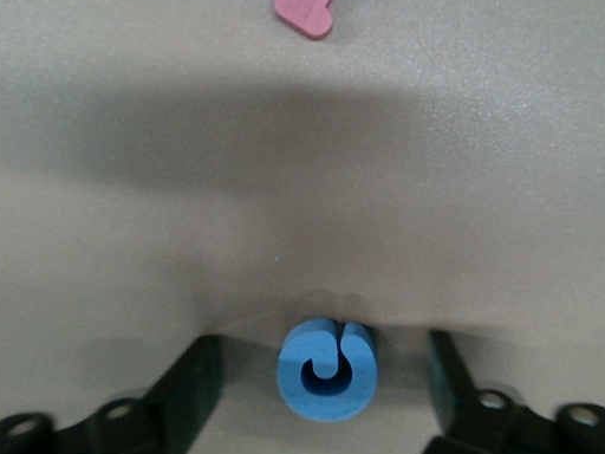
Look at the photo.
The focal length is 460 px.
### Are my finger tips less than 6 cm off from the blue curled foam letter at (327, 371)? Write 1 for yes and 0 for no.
1

